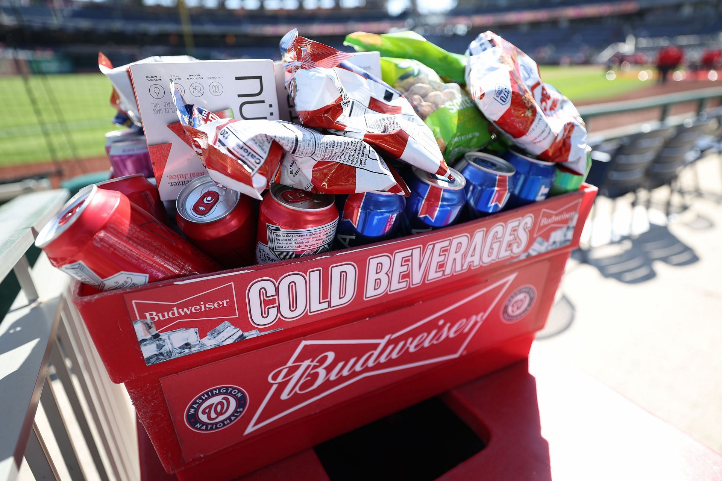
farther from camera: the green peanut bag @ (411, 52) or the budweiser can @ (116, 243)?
green peanut bag
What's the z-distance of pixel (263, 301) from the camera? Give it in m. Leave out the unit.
0.404
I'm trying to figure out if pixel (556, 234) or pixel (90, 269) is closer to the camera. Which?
pixel (90, 269)
